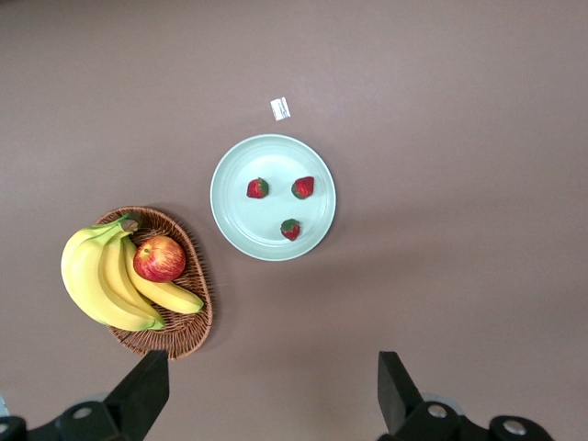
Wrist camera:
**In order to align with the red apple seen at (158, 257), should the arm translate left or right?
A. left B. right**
A. left

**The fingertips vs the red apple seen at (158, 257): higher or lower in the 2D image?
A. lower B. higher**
A. lower

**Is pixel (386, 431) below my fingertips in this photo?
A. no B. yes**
B. yes

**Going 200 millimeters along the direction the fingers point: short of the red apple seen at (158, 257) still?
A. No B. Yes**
B. Yes

